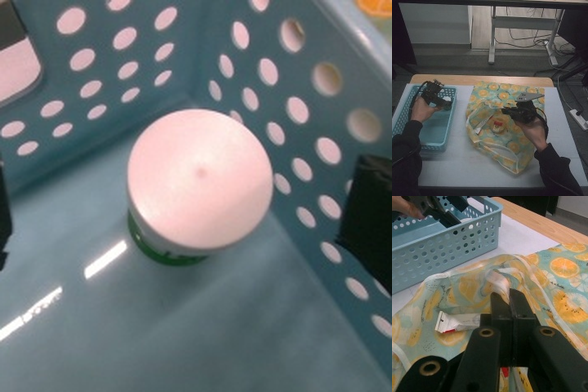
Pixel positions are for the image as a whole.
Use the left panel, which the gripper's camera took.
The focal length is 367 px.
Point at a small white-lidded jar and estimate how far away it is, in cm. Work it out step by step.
Position in the image: (196, 178)
Edges: (127, 182), (271, 182)
Size in the image = 271 - 127 = 144 px
Actual size ≈ 4.0 cm
Distance = focal length × actual size / size in the image = 367 × 4.0 / 144 = 10.2 cm
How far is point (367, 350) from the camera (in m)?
0.141
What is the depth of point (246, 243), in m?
0.151
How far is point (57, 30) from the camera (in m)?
0.097
